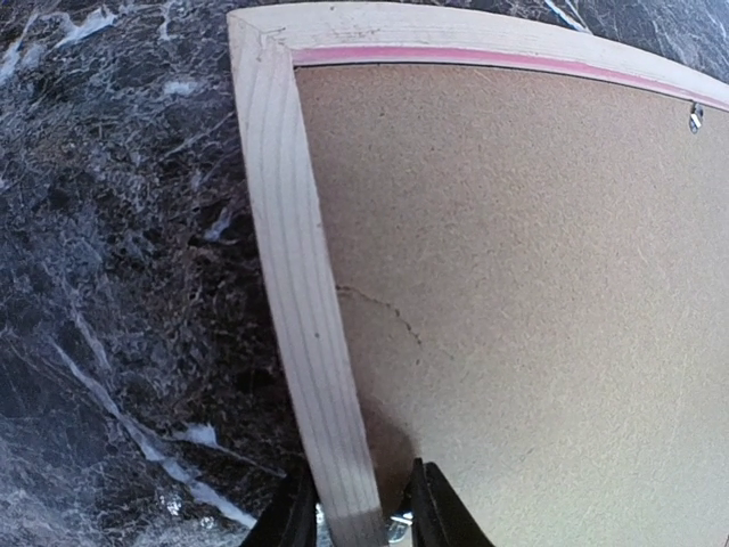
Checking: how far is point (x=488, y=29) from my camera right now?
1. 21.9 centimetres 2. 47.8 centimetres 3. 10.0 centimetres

3

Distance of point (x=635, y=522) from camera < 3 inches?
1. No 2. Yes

1

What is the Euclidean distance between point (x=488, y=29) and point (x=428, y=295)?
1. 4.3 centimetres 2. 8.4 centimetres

2

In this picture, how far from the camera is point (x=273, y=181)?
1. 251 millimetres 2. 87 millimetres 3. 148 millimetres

2

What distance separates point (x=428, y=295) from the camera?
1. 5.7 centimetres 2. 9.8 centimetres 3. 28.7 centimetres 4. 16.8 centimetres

2

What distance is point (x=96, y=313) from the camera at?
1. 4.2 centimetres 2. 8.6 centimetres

2

